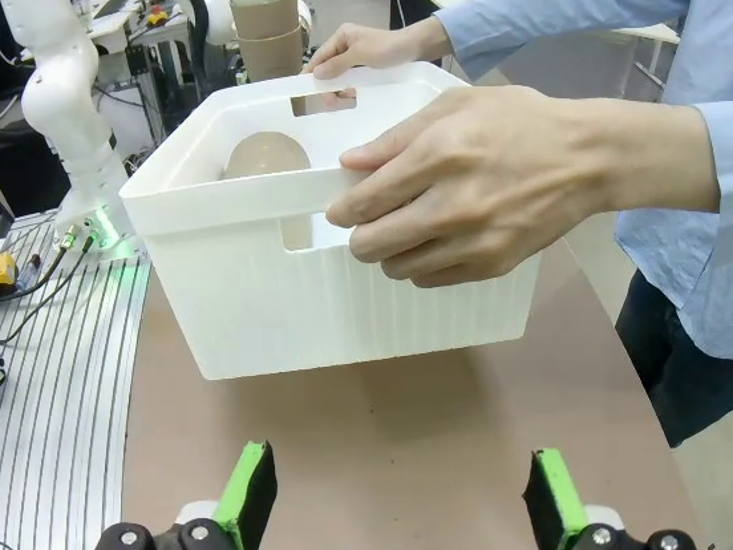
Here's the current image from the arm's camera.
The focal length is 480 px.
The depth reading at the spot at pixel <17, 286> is 31.4 in.
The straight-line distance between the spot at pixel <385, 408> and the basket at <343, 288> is 8.7 in.
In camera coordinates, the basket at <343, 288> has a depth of 12.6 in.
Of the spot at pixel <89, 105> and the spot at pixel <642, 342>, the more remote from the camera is the spot at pixel <642, 342>.
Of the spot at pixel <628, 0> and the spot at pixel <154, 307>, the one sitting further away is the spot at pixel <154, 307>.
